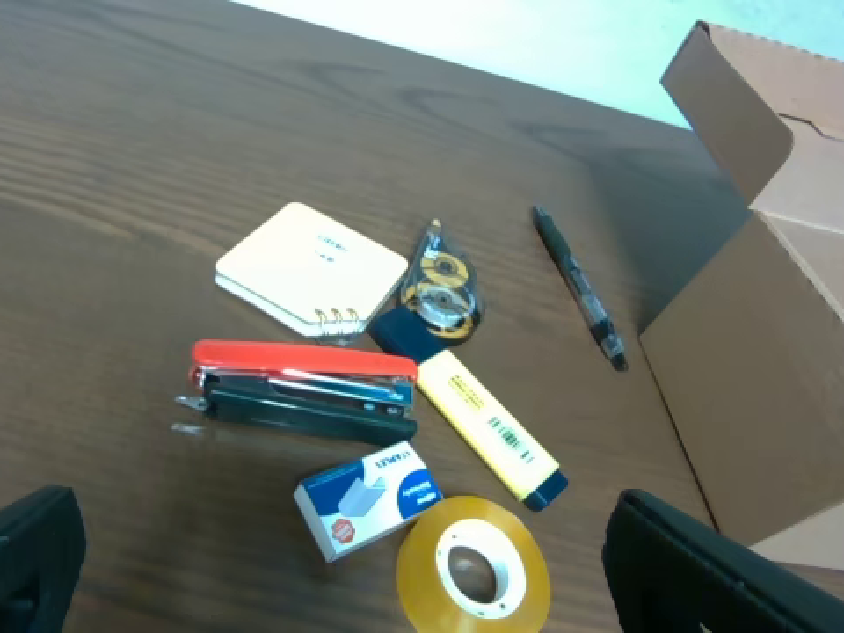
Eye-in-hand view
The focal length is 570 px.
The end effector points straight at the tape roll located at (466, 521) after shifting 5 centimetres right and 10 centimetres down.
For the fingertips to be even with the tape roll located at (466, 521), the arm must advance 9 centimetres.
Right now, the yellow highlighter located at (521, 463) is 18 centimetres from the gripper tips.
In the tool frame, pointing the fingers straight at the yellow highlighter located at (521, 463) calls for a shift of 8 centimetres right and 10 centimetres down.
